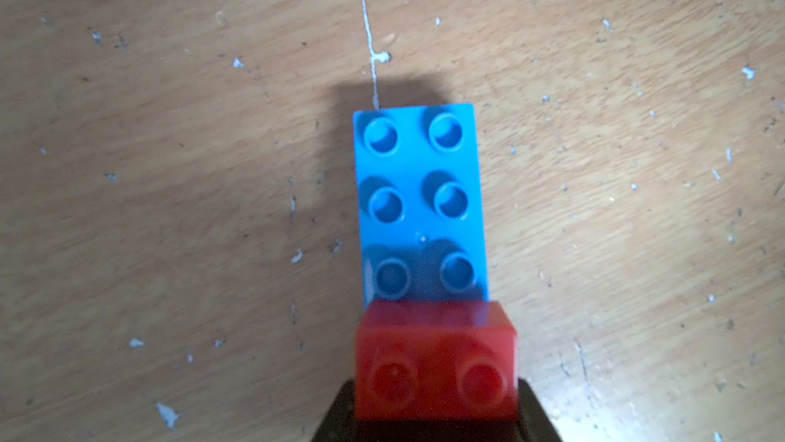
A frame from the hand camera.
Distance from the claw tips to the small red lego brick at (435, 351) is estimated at 2 centimeters.
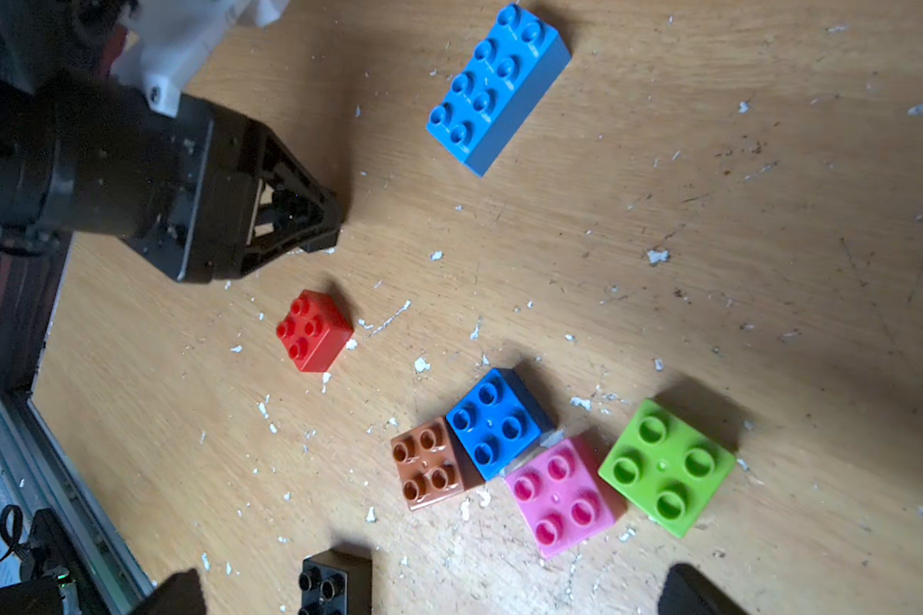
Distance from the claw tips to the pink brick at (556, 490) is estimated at 10 centimeters.
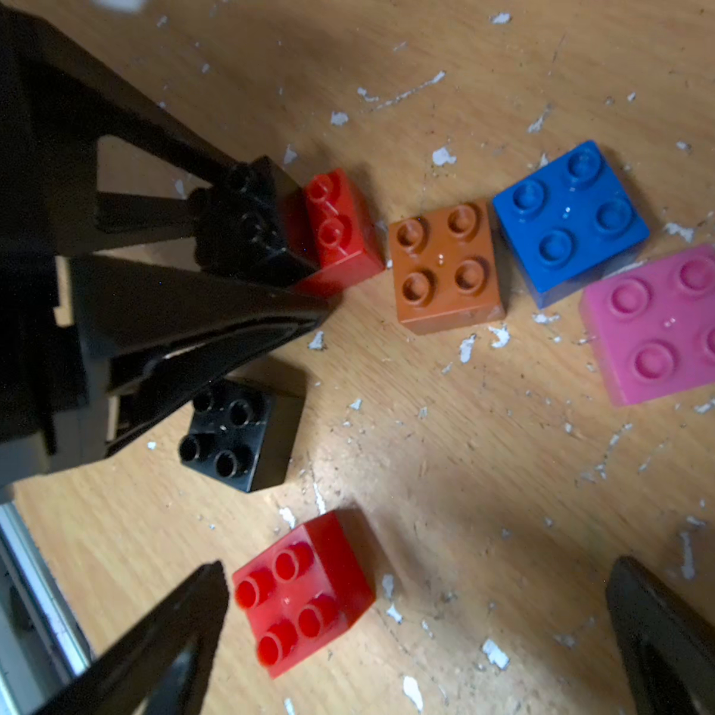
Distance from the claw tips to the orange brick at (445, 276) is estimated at 8 centimeters.
